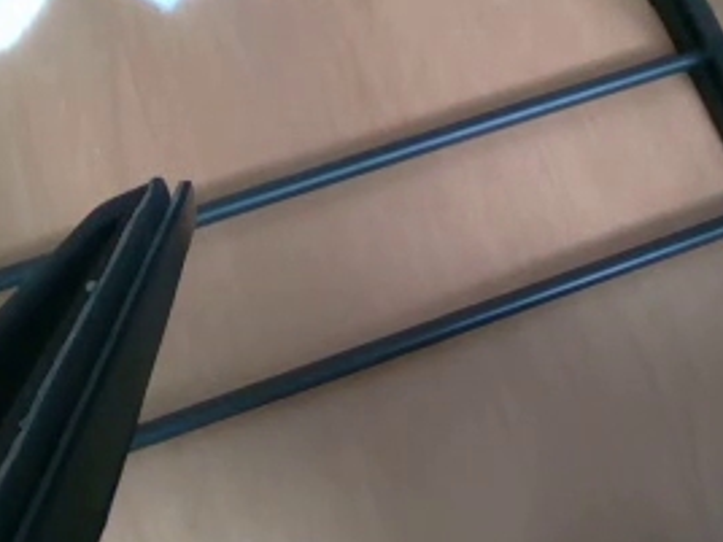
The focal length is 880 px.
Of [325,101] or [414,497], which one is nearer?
[414,497]

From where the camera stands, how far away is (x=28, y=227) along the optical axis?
800 millimetres

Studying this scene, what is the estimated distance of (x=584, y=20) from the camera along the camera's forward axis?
849 mm

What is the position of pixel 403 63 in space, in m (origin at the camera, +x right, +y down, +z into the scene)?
(0.041, -0.200, 0.841)

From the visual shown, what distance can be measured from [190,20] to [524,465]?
52.2 centimetres

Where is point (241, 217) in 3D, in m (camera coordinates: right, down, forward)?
(-0.105, -0.049, 0.796)

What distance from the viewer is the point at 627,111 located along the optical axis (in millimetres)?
816

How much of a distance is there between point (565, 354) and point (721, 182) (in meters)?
0.23

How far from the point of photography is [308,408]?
74.2 cm

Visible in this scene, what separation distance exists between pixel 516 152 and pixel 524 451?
0.893 ft

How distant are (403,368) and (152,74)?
1.205 feet

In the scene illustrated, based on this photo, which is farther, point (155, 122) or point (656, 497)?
point (155, 122)

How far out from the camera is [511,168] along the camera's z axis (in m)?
0.80

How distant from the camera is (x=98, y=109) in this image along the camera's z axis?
2.741 feet

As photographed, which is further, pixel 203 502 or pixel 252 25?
pixel 252 25

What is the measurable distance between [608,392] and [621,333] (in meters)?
0.05

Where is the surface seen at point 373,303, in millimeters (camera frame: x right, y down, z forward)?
(12, 27, 767)

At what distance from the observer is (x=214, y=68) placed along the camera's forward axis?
846mm

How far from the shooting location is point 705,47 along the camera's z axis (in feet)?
2.62

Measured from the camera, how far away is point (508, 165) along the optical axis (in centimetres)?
80.2

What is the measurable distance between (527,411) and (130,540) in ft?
1.09
